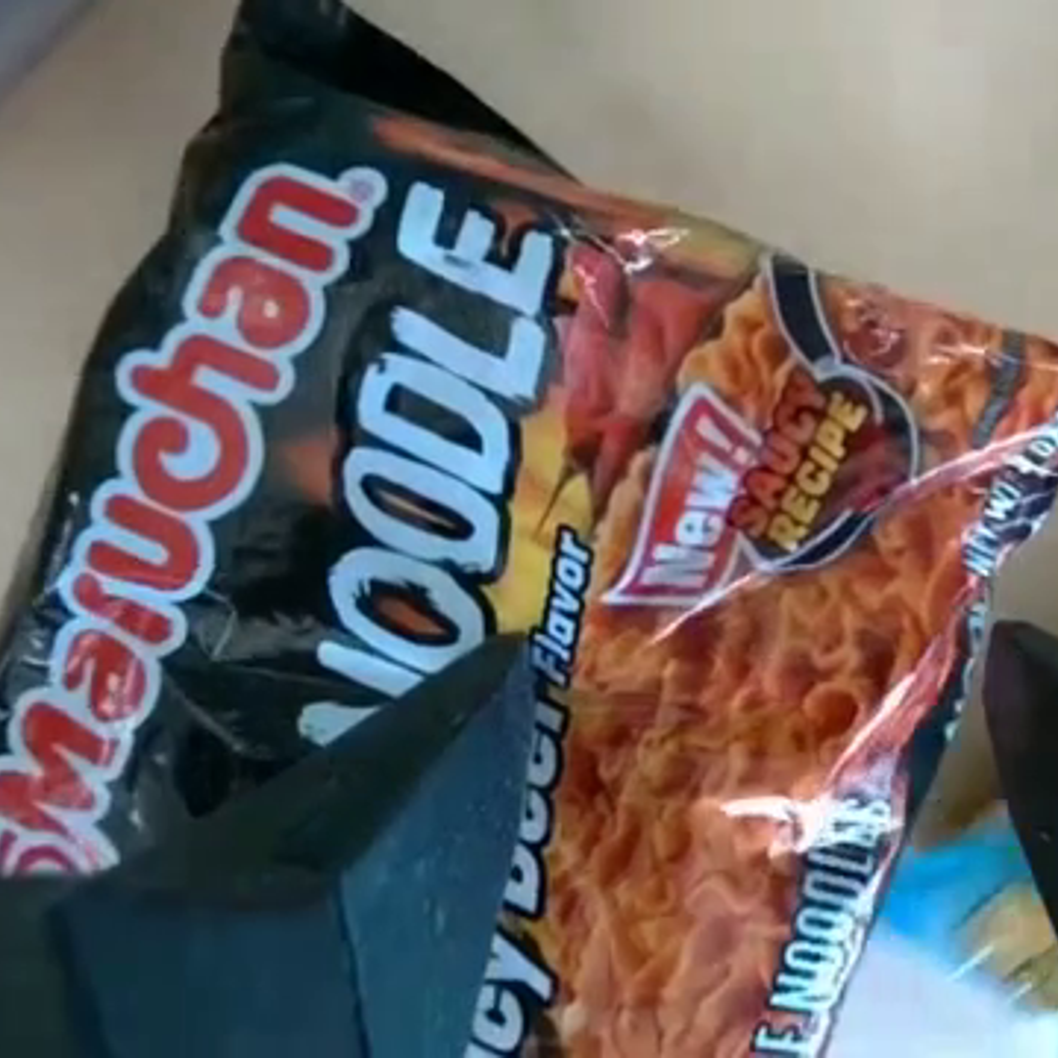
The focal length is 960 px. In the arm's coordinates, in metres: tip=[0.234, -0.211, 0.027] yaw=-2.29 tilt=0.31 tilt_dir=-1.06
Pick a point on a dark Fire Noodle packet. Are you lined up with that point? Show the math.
Dark Fire Noodle packet: at (424, 559)
Spot straight below the gripper: (741, 689)
Gap right in the picture: about -0.034 m
Gap up in the picture: about 0.016 m
Picture right, in the arm's axes = (cos(yaw), sin(yaw)) = (cos(-2.29), sin(-2.29)) = (-0.659, -0.752)
Picture up, in the arm's axes = (-sin(yaw), cos(yaw)) = (0.752, -0.659)
Move = gap right * picture right + gap up * picture up = -0.034 * (-0.659, -0.752) + 0.016 * (0.752, -0.659) = (0.034, 0.015) m
Goal = tip + move = (0.234, -0.211) + (0.034, 0.015) = (0.268, -0.196) m
Length of the move = sqrt(0.034^2 + 0.015^2) = 0.037 m
Lined up (within 0.02 m)? 0.037 >= 0.02, so no
